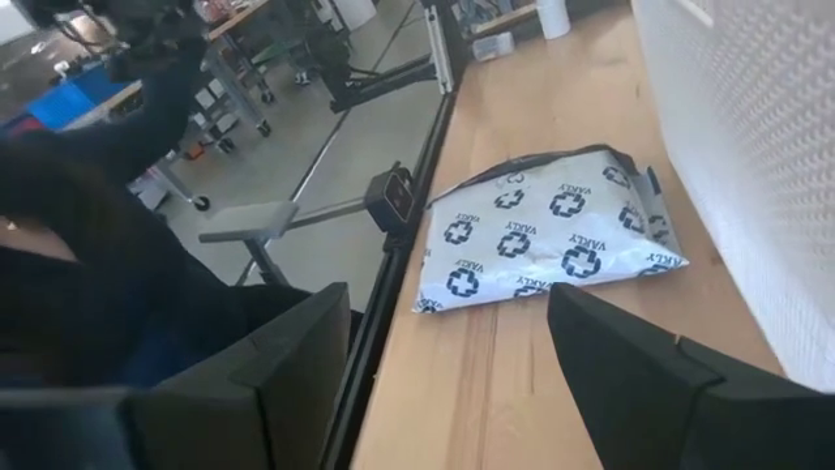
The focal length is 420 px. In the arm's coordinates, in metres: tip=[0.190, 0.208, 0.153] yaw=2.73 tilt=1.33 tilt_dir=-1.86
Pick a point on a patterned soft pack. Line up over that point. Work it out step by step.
Patterned soft pack: pixel (557, 219)
Spot straight below the gripper: below the image
Error right in the image ≈ 0.040 m
Error up in the image ≈ 0.169 m
Image right, in the arm's axes = (cos(yaw), sin(yaw)) = (cos(2.73), sin(2.73)) = (-0.916, 0.400)
Image up, in the arm's axes = (-sin(yaw), cos(yaw)) = (-0.400, -0.916)
Move = error right × image right + error up × image up = 0.040 × (-0.916, 0.400) + 0.169 × (-0.400, -0.916) = (-0.104, -0.139) m
Goal = tip + move = (0.190, 0.208) + (-0.104, -0.139) = (0.086, 0.069) m
Length of the move = √((-0.104)² + (-0.139)²) = 0.174 m
Lined up to begin with (within 0.02 m)? 0.174 ≥ 0.02, so no
